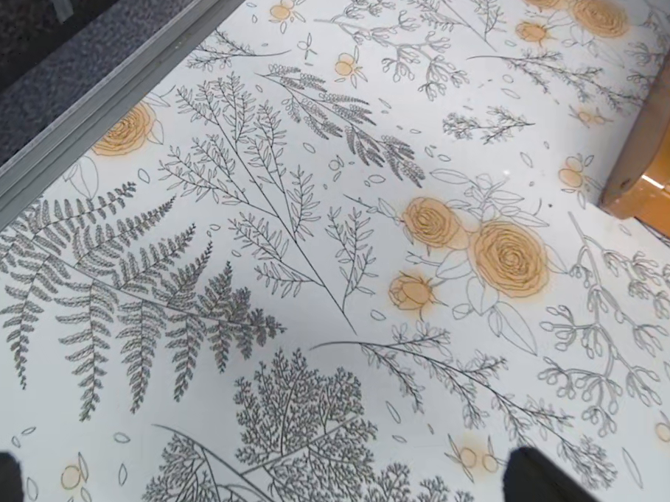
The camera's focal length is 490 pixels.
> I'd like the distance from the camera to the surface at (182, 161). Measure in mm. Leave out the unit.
252
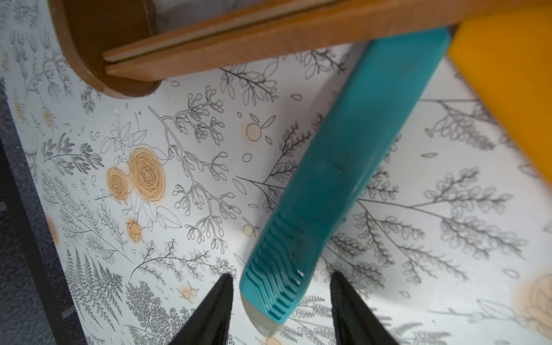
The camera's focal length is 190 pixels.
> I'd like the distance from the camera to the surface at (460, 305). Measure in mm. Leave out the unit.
81
